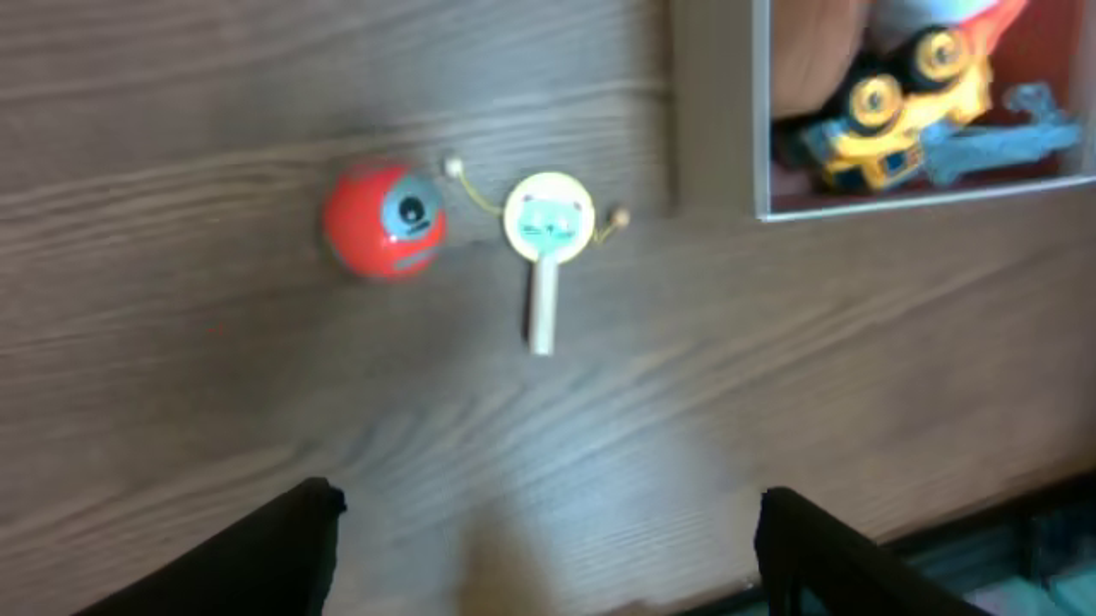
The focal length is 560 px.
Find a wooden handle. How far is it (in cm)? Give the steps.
Position in the image: (545, 267)
Opposite edges: (540, 355), (546, 256)
Size in pixels = sqrt((546 - 540)^2 + (355 - 256)^2) = 99 px
Physical size ≈ 5.8 cm
Distance = focal length * physical size / size in pixels = 560 * 5.8 / 99 = 32.8 cm
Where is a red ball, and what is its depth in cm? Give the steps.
Position in the image: (382, 213)
Opposite edges: (322, 223), (446, 223)
Size in pixels = 446 - 322 = 124 px
Physical size ≈ 5.6 cm
Distance = focal length * physical size / size in pixels = 560 * 5.6 / 124 = 25.3 cm
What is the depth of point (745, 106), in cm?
25.4
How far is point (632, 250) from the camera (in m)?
0.339
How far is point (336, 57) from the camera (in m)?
0.280
